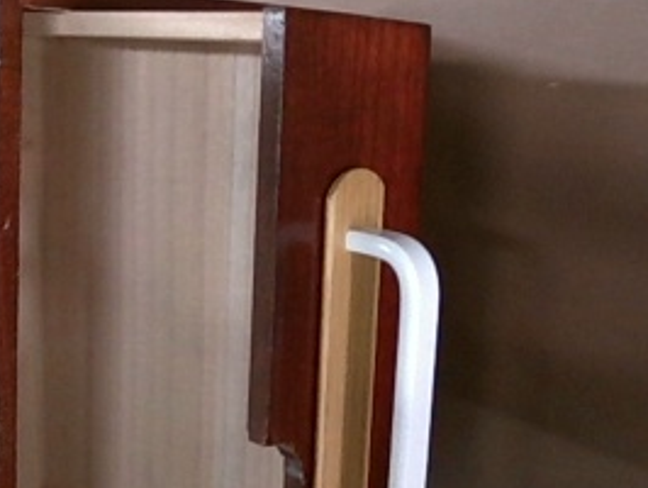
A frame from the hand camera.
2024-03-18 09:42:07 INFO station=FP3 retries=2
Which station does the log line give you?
The station is FP3.
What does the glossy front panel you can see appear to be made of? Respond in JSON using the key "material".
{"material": "wood"}
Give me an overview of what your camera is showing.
The view is a close-up of what looks like an open drawer, with a glossy reddish-brown front and a pale interior. A white bar handle is mounted on a tan strip on the front. The background on the right is a plain, shadowy brown.
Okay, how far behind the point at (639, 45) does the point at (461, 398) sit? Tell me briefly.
Roughly 8.4cm farther from the camera.
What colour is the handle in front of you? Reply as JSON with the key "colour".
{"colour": "white"}
